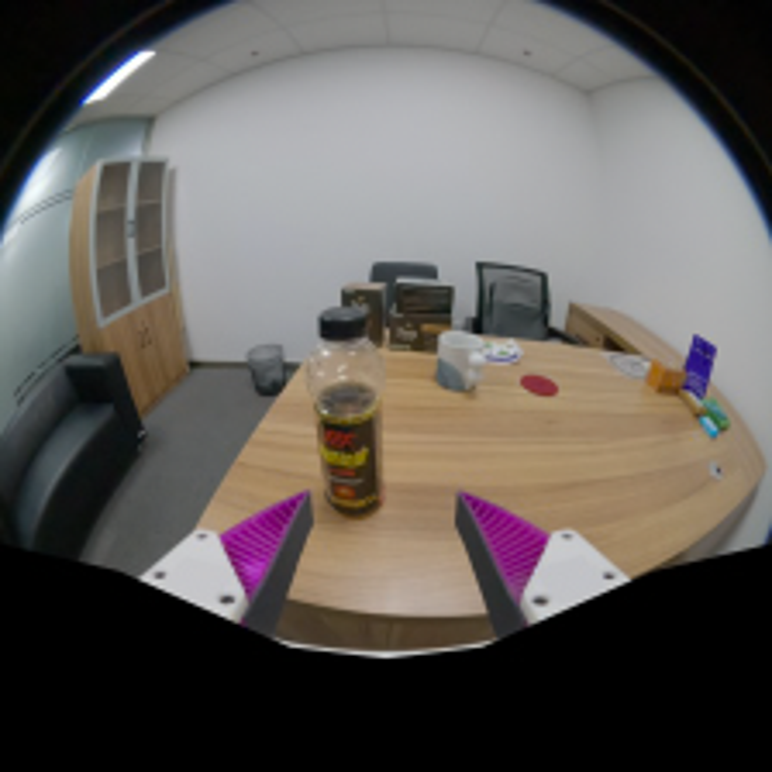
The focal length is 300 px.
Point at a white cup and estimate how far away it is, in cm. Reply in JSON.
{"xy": [460, 356], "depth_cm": 54.3}
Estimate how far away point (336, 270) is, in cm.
182.8
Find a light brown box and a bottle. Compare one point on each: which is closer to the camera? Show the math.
Light brown box: pixel (367, 294), depth ≈ 68.3 cm
Bottle: pixel (342, 370), depth ≈ 23.6 cm
Compare the depths: 23.6 < 68.3
Closer: bottle
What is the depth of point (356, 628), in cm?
26.8
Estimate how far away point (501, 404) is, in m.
0.540
